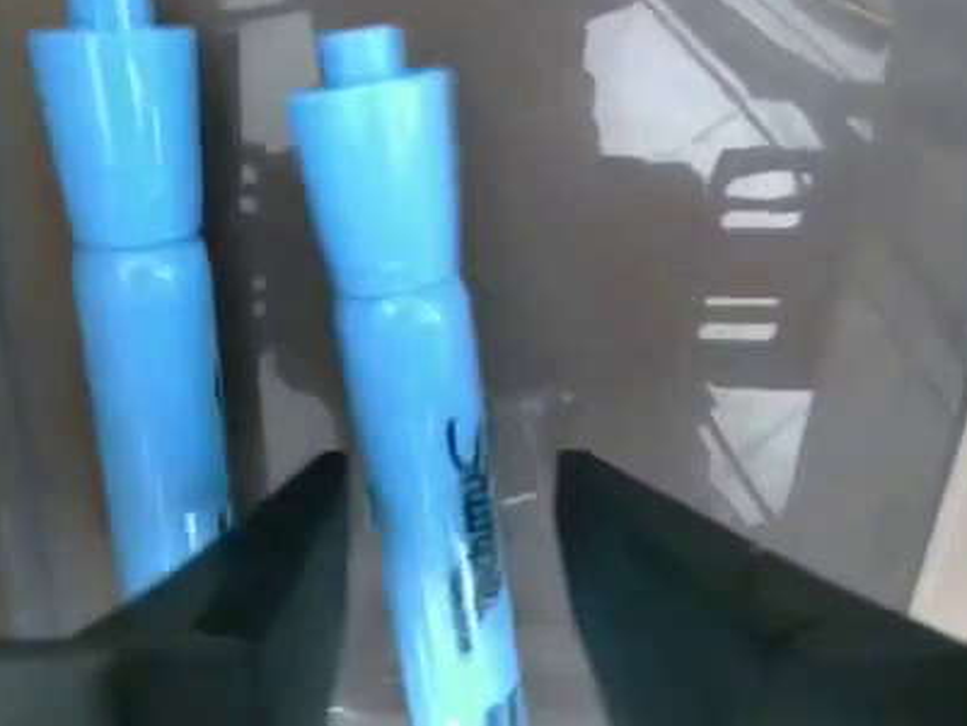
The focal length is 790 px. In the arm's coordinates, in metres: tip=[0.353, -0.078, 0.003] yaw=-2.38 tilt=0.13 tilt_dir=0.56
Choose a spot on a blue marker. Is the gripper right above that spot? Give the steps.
Blue marker: at (417, 398)
Where the gripper would land: (460, 492)
Offset right in the image ≈ -0.005 m
Offset up in the image ≈ 0.021 m
Image right, in the arm's axes = (cos(yaw), sin(yaw)) = (cos(-2.38), sin(-2.38)) = (-0.724, -0.690)
Image up, in the arm's axes = (-sin(yaw), cos(yaw)) = (0.690, -0.724)
Move = offset right · image right + offset up · image up = -0.005 · (-0.724, -0.690) + 0.021 · (0.690, -0.724) = (0.018, -0.012) m
Goal = tip + move = (0.353, -0.078) + (0.018, -0.012) = (0.371, -0.090) m
Distance to move = √(0.018² + (-0.012)²) = 0.022 m
Lined up (within 0.02 m)? 0.022 ≥ 0.02, so no
